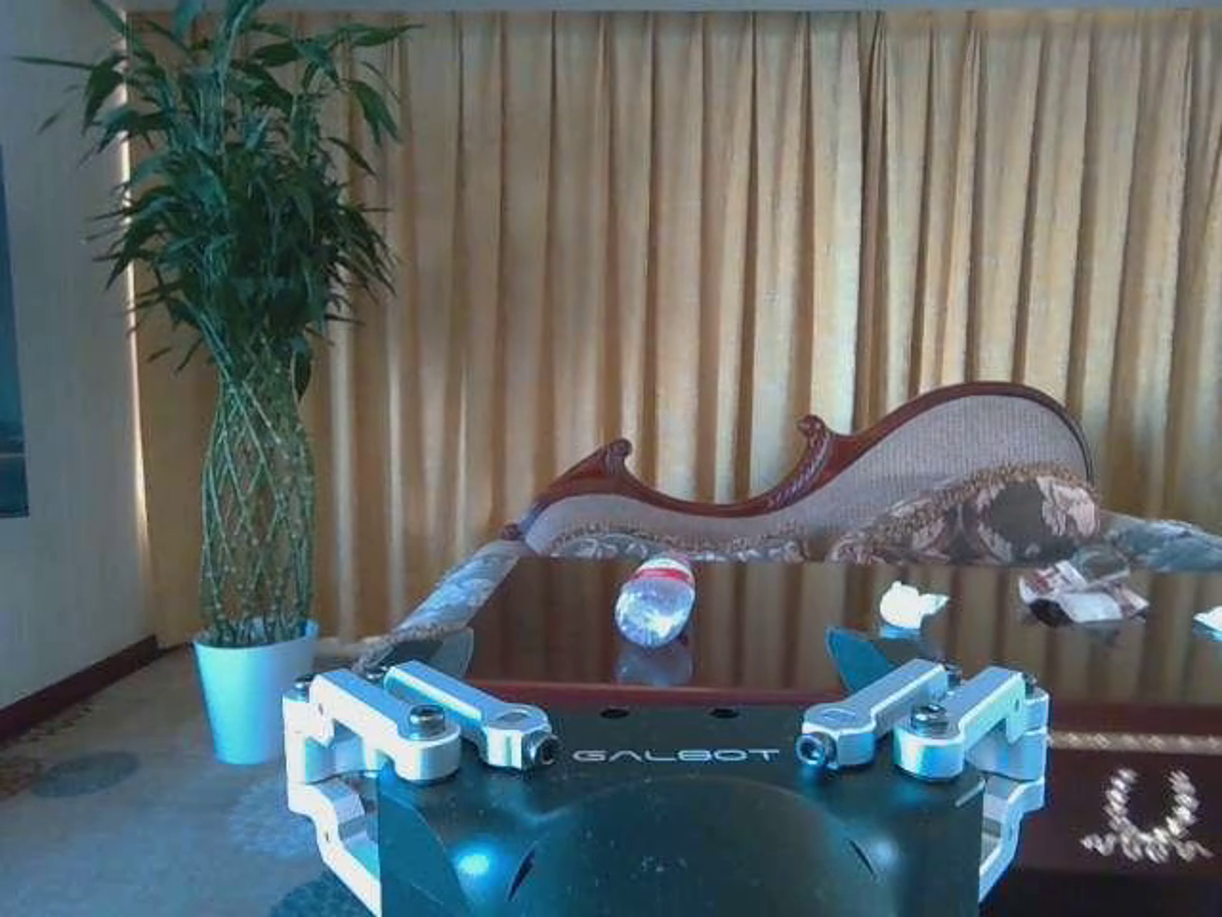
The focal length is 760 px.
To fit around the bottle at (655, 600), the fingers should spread 73 millimeters.
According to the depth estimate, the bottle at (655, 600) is 698 millimeters from the camera.
